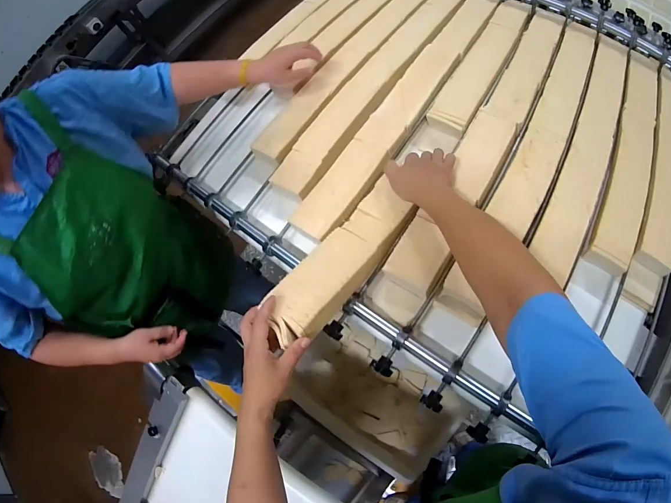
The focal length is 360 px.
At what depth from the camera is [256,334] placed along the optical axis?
1.456ft

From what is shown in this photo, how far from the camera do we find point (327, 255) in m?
0.542

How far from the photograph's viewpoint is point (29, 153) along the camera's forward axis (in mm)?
408

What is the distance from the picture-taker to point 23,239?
16.29 inches

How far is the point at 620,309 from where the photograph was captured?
0.431m

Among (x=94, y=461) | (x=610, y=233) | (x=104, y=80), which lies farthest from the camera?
(x=94, y=461)

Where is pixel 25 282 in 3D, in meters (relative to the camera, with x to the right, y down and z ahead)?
(-0.512, 0.054, 0.425)

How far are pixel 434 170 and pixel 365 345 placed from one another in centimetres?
88.7

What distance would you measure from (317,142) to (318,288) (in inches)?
12.40

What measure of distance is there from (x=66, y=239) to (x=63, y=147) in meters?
0.160

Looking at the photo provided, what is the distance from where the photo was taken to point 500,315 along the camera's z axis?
0.335 metres

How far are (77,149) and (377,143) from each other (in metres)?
0.543

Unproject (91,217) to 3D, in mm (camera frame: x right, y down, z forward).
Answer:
(-412, -56, 501)

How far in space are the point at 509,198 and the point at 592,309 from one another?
23.1cm

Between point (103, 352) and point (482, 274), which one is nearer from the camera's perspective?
point (482, 274)

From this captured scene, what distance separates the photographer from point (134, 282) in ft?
1.969

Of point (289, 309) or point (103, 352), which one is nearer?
point (289, 309)

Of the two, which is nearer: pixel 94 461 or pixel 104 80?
pixel 104 80

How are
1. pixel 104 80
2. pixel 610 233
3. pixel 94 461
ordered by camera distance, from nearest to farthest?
pixel 610 233 < pixel 104 80 < pixel 94 461

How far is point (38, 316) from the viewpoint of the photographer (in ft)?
1.624

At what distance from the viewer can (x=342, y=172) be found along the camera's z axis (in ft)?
2.068

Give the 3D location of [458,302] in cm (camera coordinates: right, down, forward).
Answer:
(19.8, 8.2, 54.9)

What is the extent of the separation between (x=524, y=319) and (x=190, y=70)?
750mm
